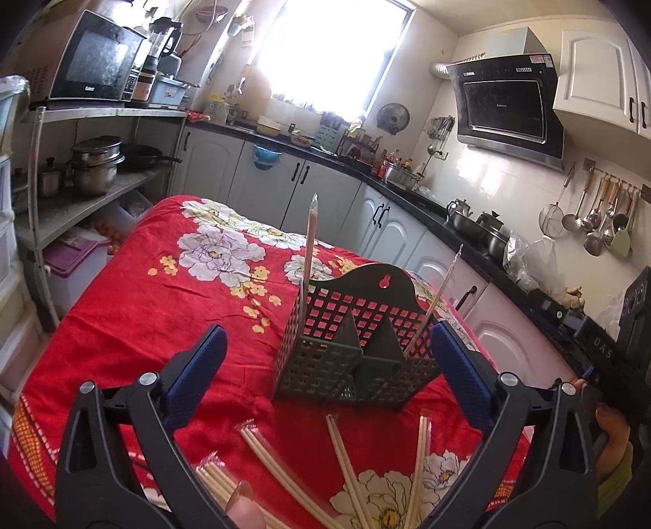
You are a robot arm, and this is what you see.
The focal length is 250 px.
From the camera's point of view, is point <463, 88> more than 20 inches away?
yep
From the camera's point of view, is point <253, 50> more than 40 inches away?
yep
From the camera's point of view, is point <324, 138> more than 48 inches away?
yep
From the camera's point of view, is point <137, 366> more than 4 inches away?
yep
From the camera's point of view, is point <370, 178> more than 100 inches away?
nope
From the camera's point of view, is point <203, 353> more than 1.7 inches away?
yep
